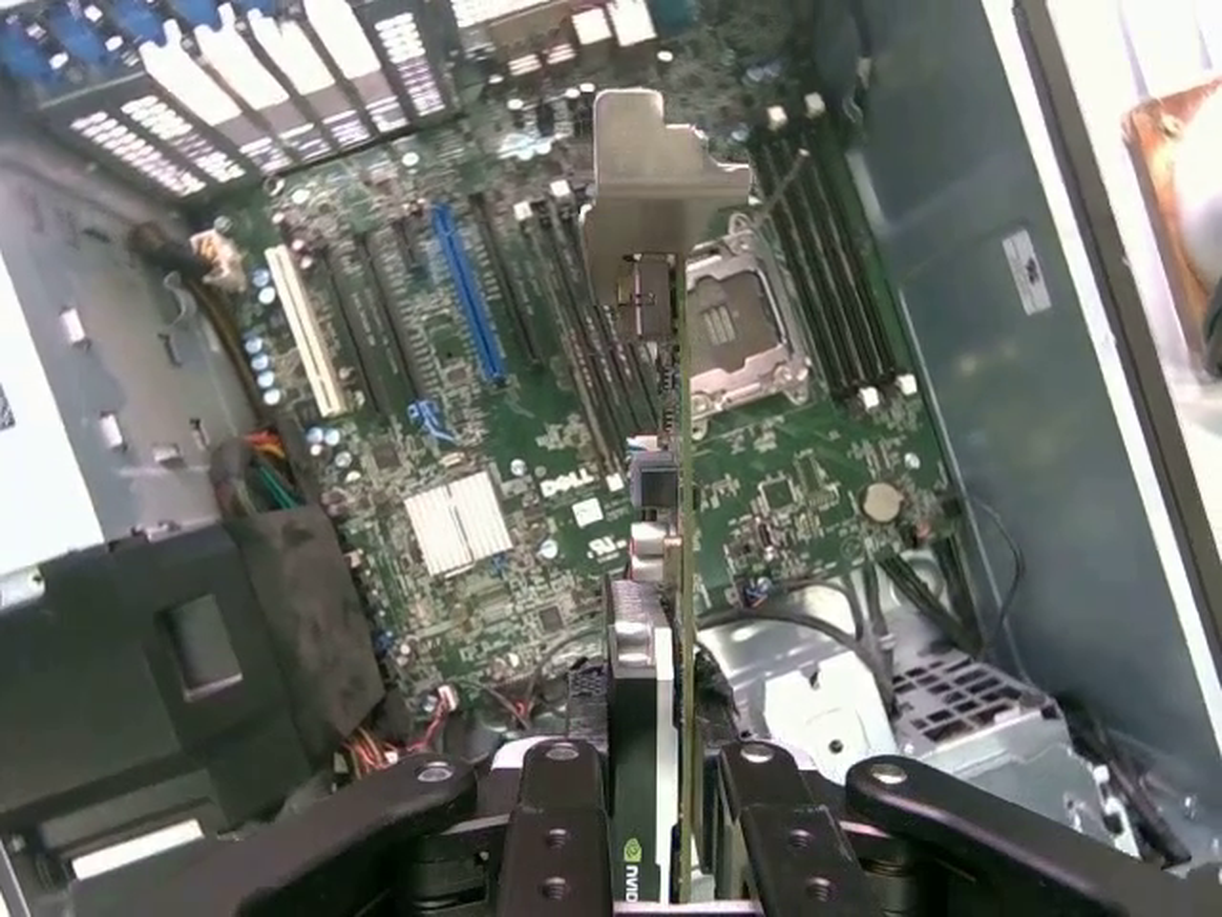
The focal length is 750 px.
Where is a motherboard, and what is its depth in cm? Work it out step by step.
Location: (468, 400)
Edges: (298, 427), (873, 249)
Span in pixels = √((873 - 298)² + (427 - 249)²) = 602 px
Physical span ≈ 30.7 cm
Depth = focal length · physical span / span in pixels = 750 · 30.7 / 602 = 38.2 cm
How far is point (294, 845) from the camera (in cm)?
8.2
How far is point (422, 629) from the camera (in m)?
0.385
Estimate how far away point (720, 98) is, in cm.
38.4
